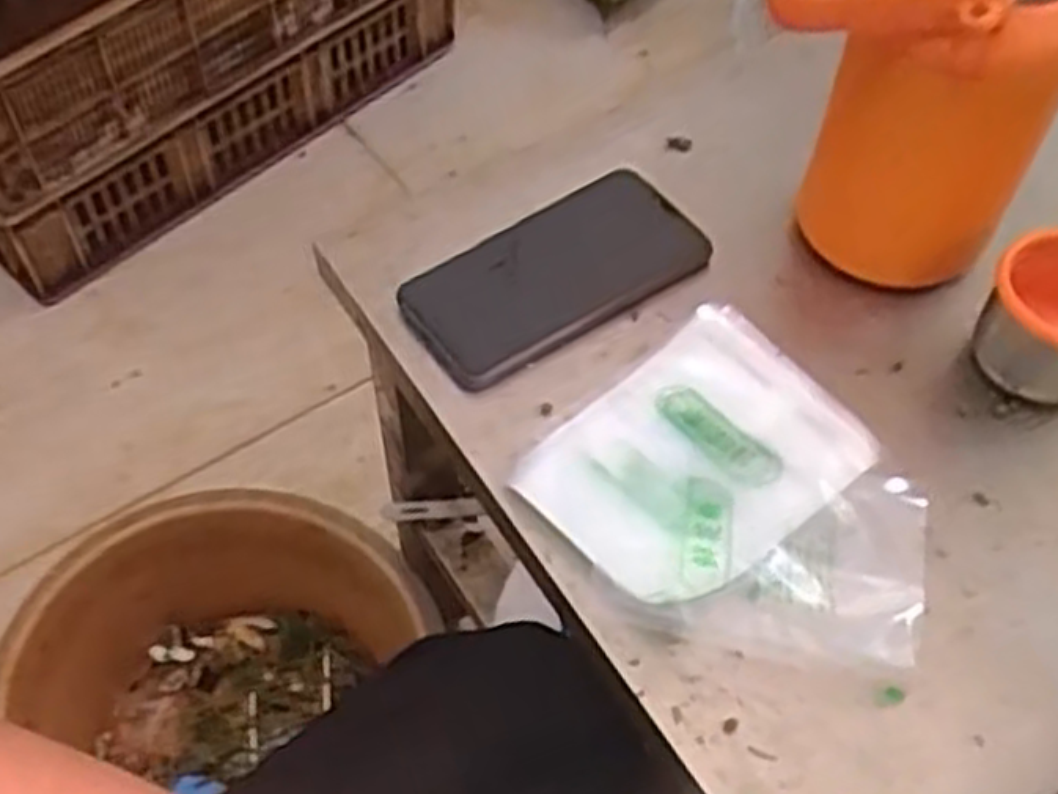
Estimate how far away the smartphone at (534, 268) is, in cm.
59.3
